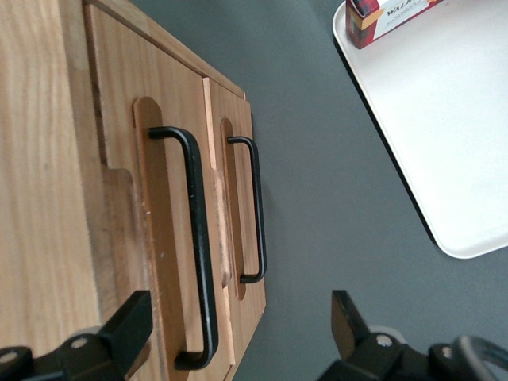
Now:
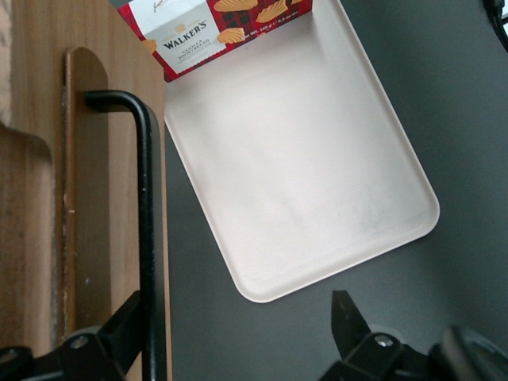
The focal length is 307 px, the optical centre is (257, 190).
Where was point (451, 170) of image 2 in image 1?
out of view
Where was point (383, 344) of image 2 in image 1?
on the gripper
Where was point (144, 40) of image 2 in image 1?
[376, 10]
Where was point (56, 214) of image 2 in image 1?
moved
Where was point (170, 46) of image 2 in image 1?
[390, 12]
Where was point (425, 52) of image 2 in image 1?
out of view
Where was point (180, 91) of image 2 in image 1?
[373, 57]
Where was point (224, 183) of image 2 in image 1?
[422, 147]
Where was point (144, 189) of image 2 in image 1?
moved
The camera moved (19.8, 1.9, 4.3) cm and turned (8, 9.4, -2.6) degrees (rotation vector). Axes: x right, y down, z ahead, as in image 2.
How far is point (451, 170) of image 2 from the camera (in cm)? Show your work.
Same point in image 1: out of view, so can't triangulate
Estimated depth ≈ 38.2 cm
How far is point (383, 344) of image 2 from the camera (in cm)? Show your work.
Same point in image 1: it moves with the camera, so can't triangulate
Estimated depth ≈ 9.2 cm
